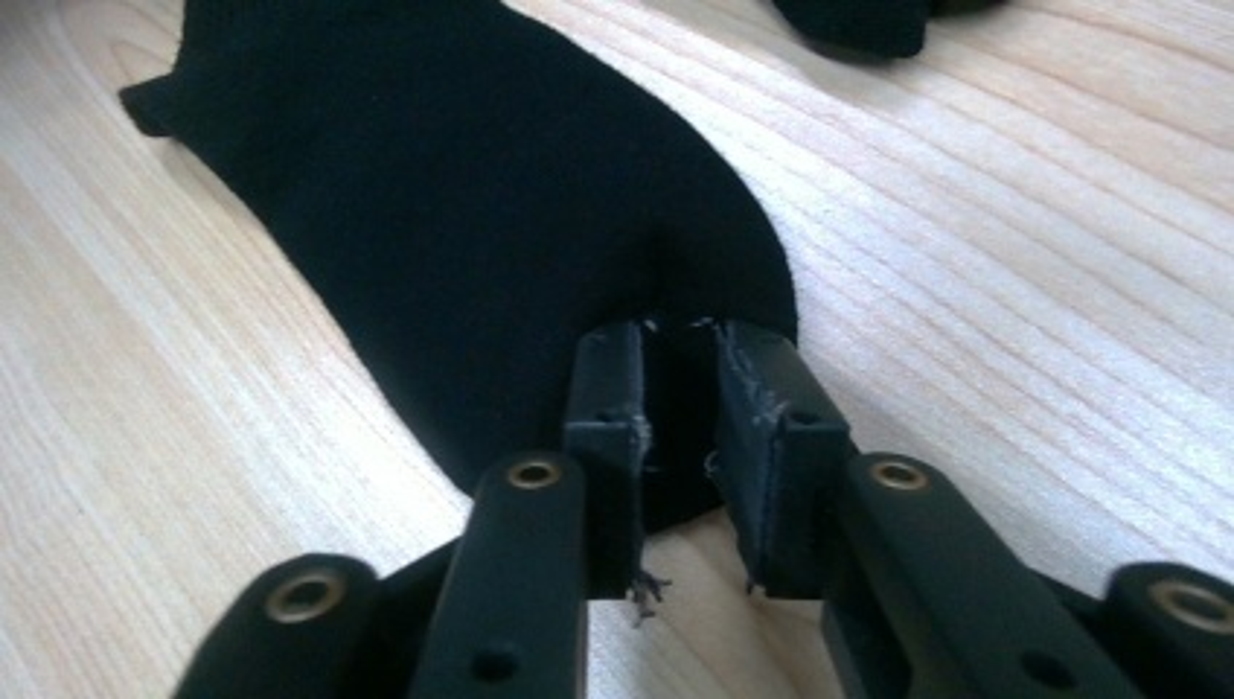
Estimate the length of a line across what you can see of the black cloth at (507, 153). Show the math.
Physical size ~ 7.8 cm
Edges: (331, 311), (605, 67)
Size in pixels = sqrt((605 - 331)**2 + (311 - 67)**2) = 367 px
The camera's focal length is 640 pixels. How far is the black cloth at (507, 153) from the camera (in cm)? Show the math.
Distance = focal length * physical size / size in pixels = 640 * 7.8 / 367 = 13.6 cm
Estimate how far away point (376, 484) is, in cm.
12.2
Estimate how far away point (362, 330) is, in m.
0.124
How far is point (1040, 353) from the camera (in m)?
0.104
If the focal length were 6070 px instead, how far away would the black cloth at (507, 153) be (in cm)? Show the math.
Distance = focal length * physical size / size in pixels = 6070 * 7.8 / 367 = 129.0 cm
